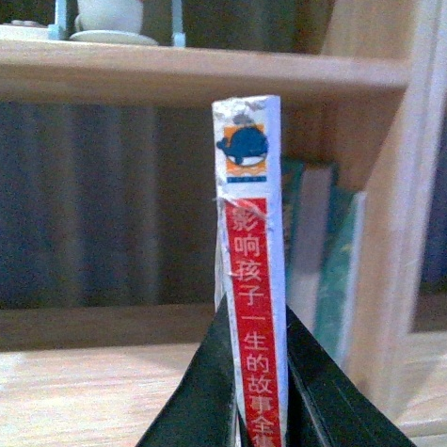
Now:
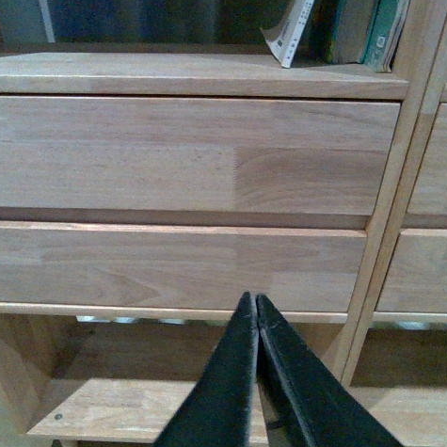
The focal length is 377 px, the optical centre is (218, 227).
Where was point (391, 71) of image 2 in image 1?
hidden
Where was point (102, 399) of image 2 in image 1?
out of view
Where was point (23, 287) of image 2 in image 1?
out of view
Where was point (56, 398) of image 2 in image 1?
out of view
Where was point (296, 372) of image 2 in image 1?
on the gripper
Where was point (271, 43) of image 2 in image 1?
hidden
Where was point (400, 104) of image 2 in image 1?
out of view
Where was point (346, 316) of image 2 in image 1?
out of view
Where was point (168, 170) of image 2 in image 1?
out of view
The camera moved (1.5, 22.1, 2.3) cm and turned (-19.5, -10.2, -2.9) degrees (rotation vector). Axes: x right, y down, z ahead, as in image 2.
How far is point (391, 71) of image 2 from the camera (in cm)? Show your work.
Same point in image 1: hidden, so can't triangulate
Depth by eye ≈ 39.8 cm
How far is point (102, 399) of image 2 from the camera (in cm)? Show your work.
Same point in image 1: out of view, so can't triangulate
Depth by eye ≈ 80.2 cm
